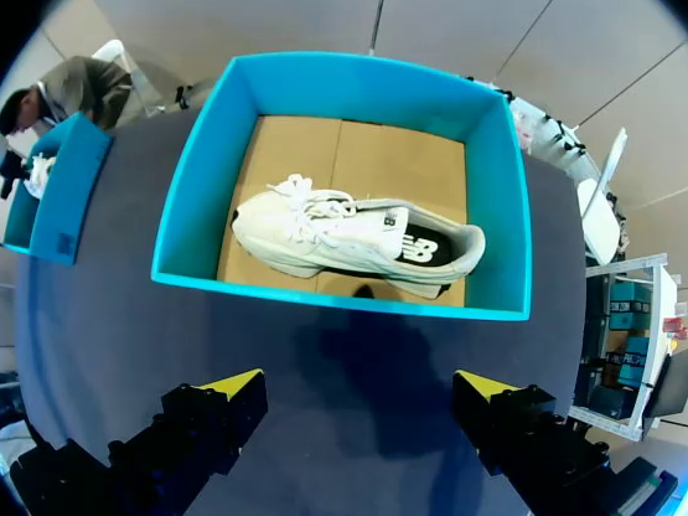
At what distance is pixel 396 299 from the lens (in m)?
0.344

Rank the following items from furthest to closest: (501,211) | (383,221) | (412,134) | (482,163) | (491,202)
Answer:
1. (412,134)
2. (482,163)
3. (491,202)
4. (501,211)
5. (383,221)

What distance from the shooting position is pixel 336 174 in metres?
0.370

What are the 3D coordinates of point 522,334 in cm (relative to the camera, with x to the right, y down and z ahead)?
(29.1, 12.0, 34.0)

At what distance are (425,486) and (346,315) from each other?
0.326m

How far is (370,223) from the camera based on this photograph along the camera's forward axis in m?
0.250

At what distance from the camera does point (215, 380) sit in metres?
0.314

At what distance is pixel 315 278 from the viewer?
13.62 inches

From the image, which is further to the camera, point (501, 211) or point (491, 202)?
point (491, 202)

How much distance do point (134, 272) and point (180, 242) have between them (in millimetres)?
209

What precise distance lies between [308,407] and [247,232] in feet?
0.796

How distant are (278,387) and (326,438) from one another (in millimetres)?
102

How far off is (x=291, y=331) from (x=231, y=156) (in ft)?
0.851

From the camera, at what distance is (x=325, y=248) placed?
259mm

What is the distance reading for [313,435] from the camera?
0.305 metres

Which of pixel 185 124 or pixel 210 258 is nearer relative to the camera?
pixel 210 258

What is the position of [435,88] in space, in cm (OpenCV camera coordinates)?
(12.0, -23.5, 28.7)

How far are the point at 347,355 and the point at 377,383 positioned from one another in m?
0.058

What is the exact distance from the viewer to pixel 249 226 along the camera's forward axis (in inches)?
11.34

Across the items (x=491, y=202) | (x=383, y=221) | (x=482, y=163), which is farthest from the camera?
(x=482, y=163)

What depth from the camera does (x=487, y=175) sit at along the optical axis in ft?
1.019

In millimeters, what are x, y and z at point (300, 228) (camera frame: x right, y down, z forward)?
(-45, -30, 266)

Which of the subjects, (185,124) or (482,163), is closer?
(482,163)
